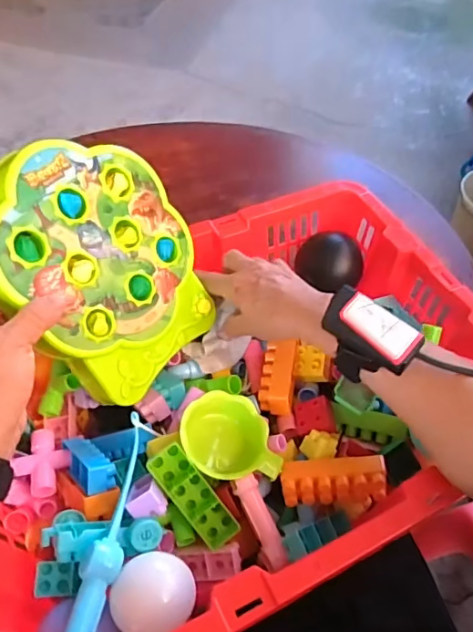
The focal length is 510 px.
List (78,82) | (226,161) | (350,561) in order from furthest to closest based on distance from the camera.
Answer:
(78,82), (226,161), (350,561)

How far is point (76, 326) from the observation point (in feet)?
1.324

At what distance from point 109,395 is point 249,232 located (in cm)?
22.2

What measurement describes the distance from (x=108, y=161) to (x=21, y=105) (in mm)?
1693

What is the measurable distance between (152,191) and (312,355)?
0.656 feet

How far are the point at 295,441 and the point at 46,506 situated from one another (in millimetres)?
218

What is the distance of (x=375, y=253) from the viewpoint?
53.7 centimetres

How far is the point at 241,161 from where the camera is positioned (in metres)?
0.862

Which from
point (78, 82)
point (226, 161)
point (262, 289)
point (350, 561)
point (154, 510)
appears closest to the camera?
point (350, 561)

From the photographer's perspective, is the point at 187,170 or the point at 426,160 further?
the point at 426,160

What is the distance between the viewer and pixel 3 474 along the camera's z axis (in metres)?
0.336

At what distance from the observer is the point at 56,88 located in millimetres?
1953

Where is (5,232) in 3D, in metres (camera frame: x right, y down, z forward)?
(-0.156, -0.055, 0.375)

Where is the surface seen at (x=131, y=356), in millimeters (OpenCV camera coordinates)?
(-87, 35, 437)

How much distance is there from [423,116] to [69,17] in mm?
1430

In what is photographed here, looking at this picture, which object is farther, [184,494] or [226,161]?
[226,161]

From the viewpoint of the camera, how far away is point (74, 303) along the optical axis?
0.404 metres

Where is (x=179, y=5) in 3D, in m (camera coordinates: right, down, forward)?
(-0.210, -1.199, 2.204)

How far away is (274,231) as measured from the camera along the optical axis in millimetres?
566

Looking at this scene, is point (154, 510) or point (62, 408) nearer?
point (154, 510)

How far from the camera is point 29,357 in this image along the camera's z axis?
35.9 cm

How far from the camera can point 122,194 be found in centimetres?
43.5

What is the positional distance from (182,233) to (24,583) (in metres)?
0.299
